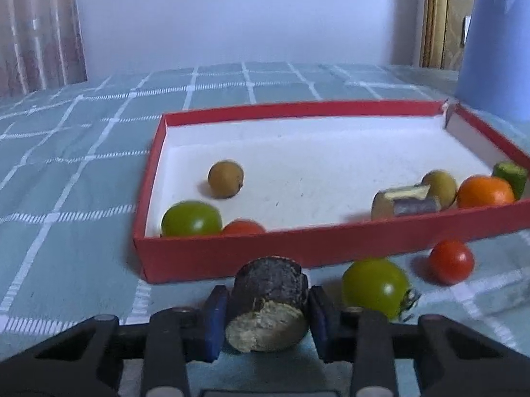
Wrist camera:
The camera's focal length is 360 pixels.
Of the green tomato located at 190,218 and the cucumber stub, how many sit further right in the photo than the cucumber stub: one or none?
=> None
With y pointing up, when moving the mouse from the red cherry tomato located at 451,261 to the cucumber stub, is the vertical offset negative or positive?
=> Positive
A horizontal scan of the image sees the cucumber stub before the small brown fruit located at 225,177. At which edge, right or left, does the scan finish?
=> Left
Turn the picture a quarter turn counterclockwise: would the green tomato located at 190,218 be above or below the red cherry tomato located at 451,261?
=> Below
